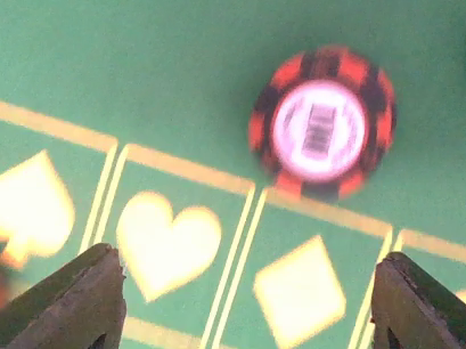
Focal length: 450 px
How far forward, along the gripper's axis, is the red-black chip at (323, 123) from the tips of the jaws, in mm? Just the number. 42
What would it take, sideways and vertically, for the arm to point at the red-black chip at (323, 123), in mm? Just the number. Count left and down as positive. -20, -15
